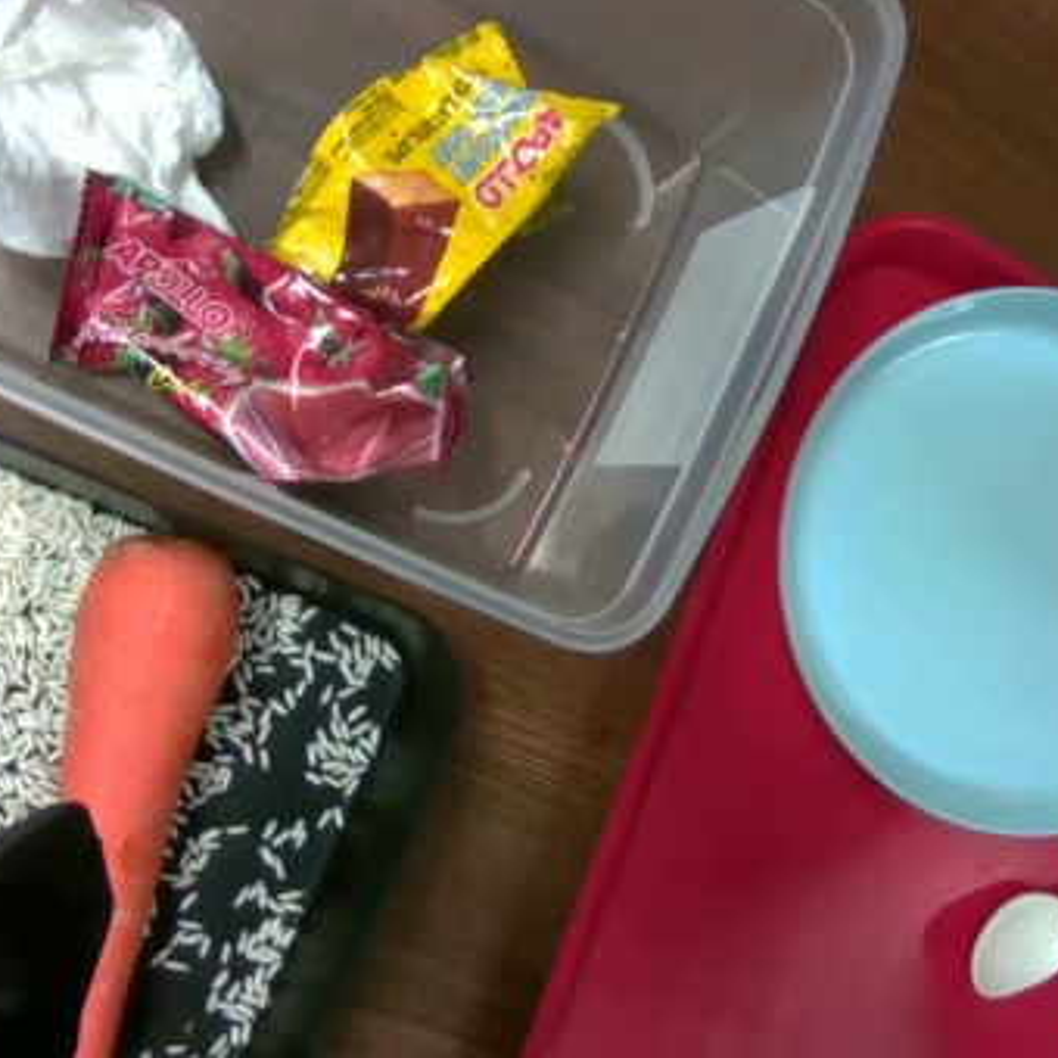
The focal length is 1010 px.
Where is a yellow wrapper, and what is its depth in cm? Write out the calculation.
Position in the image: (446, 154)
Opposite edges: (339, 283), (515, 65)
Size in pixels = sqrt((515 - 339)^2 + (283 - 65)^2) = 280 px
True size: about 8.1 cm
Distance from the camera = focal length * true size / size in pixels = 1010 * 8.1 / 280 = 29.2 cm
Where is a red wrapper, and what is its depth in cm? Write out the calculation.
Position in the image: (328, 390)
Opposite edges: (69, 262), (444, 459)
Size in pixels = sqrt((444 - 69)^2 + (459 - 262)^2) = 424 px
True size: about 10.6 cm
Distance from the camera = focal length * true size / size in pixels = 1010 * 10.6 / 424 = 25.2 cm
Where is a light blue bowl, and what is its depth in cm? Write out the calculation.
Position in the image: (1025, 527)
Opposite edges: (1026, 290), (1026, 832)
Size in pixels = 832 - 290 = 542 px
True size: about 19.5 cm
Distance from the camera = focal length * true size / size in pixels = 1010 * 19.5 / 542 = 36.3 cm
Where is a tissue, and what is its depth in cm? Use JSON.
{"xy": [57, 76], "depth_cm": 24.7}
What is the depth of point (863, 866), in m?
0.35
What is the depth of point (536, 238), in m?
0.32
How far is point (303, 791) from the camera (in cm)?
29.3
